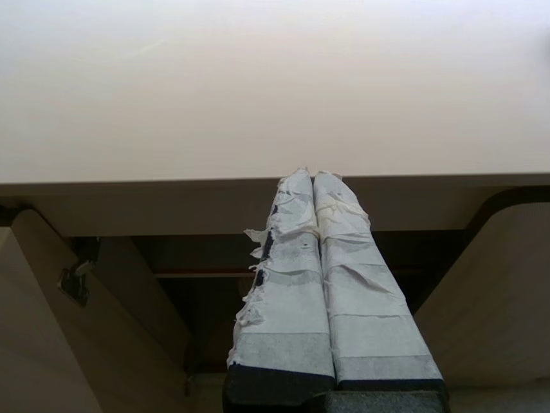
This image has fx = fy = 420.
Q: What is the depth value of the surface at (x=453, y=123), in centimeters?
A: The distance between the lens and the surface at (x=453, y=123) is 32.5 cm.
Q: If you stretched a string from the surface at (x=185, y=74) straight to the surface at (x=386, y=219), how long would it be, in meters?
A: Measured in 3D, the distance from the surface at (x=185, y=74) to the surface at (x=386, y=219) is 0.207 m.
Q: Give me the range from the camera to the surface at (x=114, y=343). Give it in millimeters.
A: The surface at (x=114, y=343) has a depth from the camera of 499 mm.
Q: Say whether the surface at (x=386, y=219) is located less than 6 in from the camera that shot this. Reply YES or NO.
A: NO
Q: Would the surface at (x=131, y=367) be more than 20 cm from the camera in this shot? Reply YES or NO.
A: YES
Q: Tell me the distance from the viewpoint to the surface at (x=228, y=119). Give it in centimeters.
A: The surface at (x=228, y=119) is at a depth of 32.8 cm.
